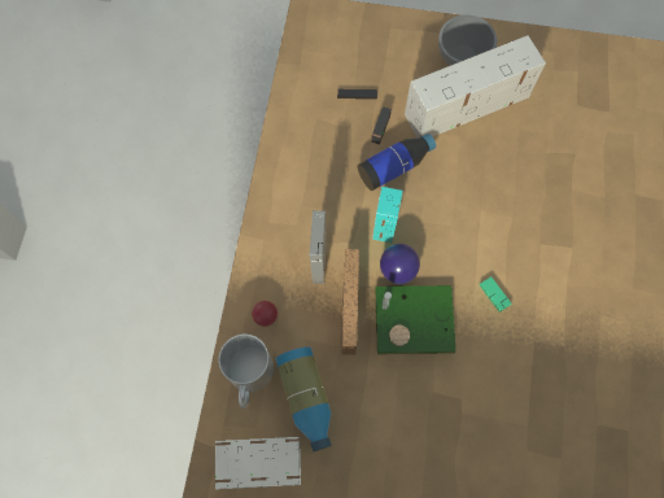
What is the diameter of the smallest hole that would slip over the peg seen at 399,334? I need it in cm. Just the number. 3.3
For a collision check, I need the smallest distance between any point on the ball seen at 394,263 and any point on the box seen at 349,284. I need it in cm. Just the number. 3.6
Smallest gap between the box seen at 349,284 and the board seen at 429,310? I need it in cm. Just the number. 3.0
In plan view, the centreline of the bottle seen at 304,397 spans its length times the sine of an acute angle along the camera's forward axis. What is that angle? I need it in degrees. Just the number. 72
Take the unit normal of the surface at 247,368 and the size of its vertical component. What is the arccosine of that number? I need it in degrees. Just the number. 0
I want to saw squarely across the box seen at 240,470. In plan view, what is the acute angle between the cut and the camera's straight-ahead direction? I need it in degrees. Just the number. 3
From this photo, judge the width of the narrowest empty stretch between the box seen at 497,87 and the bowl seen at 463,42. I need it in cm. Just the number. 1.6
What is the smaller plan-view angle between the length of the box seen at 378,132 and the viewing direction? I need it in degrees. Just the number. 21
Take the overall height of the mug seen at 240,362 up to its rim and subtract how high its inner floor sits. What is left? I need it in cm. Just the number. 8.9
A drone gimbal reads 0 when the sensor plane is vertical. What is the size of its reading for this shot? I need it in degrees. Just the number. 71
